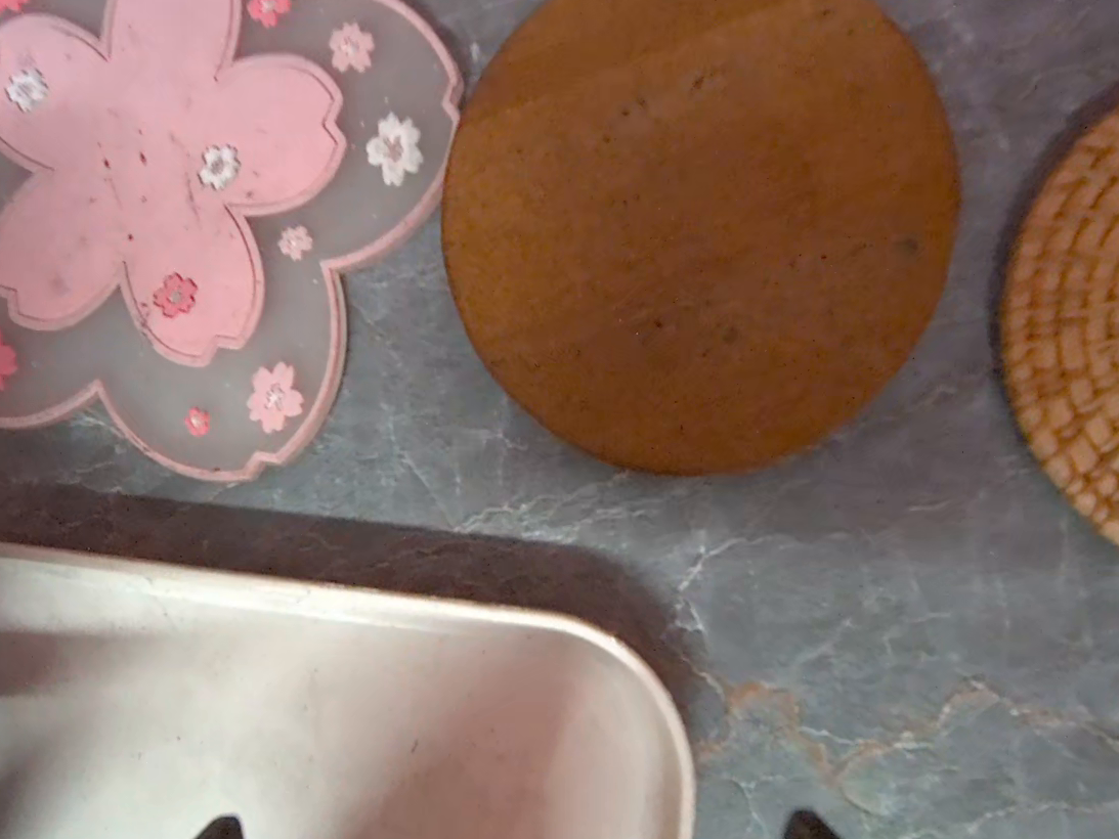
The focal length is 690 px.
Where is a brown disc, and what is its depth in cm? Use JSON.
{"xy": [702, 207], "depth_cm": 15.1}
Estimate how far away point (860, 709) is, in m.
0.157
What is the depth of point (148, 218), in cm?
17.4
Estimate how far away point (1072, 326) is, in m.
0.148
